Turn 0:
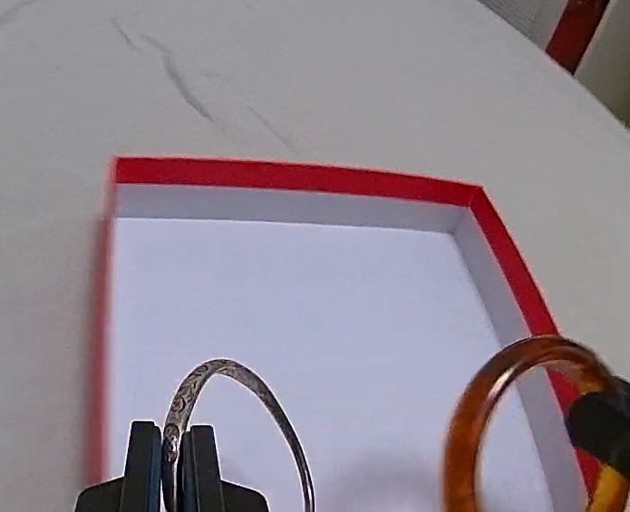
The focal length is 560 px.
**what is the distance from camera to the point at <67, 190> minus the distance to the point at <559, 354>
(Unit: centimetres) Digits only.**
11.9

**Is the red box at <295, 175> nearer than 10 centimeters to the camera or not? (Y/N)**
N

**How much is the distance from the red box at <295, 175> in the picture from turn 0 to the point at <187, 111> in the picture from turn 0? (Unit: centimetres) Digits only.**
11.2

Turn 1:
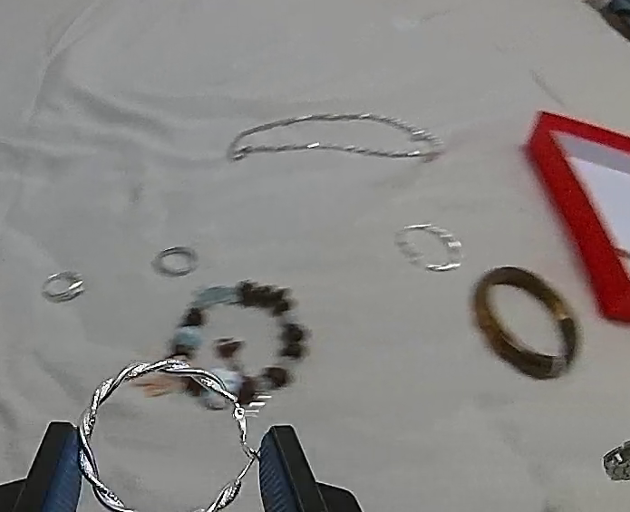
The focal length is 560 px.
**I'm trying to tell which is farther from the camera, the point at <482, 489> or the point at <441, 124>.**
point at <441, 124>

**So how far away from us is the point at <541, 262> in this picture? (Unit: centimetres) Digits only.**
36.2

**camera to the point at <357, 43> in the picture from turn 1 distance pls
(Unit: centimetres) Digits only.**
56.3

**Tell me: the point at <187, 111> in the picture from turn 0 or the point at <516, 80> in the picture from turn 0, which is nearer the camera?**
point at <187, 111> in the picture from turn 0

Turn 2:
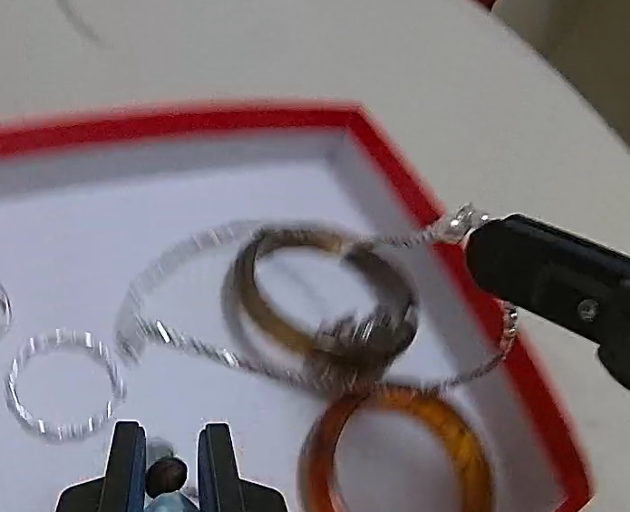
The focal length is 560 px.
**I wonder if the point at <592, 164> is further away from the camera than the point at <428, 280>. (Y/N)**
Y

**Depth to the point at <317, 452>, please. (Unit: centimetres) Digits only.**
18.5

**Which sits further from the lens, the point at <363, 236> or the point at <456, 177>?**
point at <456, 177>

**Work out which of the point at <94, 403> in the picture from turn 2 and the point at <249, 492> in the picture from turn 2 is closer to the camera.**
point at <249, 492> in the picture from turn 2

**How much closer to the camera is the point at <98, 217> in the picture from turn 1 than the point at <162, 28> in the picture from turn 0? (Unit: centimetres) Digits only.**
12.9

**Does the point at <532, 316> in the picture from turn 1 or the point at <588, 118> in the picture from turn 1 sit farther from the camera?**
point at <588, 118> in the picture from turn 1

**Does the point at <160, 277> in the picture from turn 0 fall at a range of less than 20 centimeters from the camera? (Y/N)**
N

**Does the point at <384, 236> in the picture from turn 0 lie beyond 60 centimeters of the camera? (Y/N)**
N

